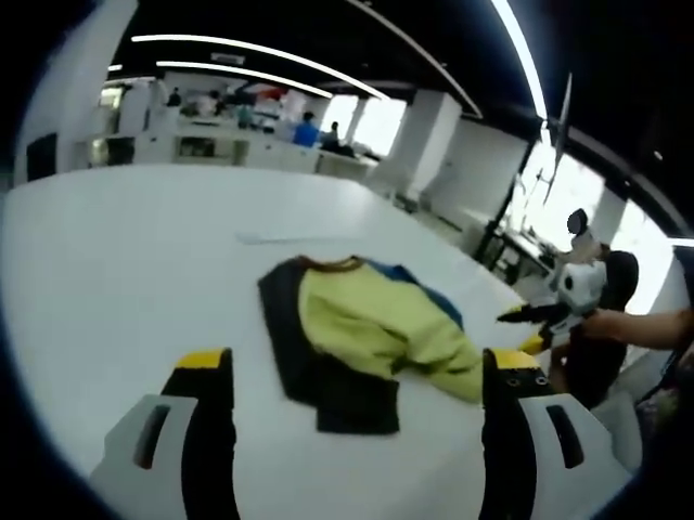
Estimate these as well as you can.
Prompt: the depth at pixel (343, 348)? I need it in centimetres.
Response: roughly 23.2 centimetres

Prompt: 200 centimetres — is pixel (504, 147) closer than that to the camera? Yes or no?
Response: no

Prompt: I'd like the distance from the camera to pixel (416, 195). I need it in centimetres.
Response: roughly 380.8 centimetres

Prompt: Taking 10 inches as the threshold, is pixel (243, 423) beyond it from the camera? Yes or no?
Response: no

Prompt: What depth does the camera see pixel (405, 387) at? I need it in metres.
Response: roughly 0.246 metres

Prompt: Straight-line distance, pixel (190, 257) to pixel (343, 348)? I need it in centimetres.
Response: roughly 28.9 centimetres

